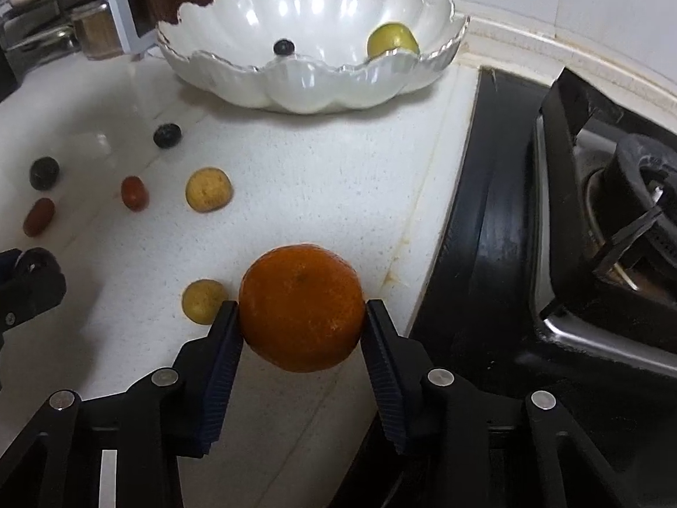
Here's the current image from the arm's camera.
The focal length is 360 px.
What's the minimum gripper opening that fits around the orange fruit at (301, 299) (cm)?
About 4 cm.

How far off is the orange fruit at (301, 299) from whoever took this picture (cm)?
About 10 cm.

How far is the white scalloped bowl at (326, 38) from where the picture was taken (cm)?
About 38 cm.

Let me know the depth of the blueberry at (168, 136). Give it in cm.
About 26 cm.

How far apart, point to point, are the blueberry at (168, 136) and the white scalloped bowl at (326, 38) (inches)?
About 9 in.

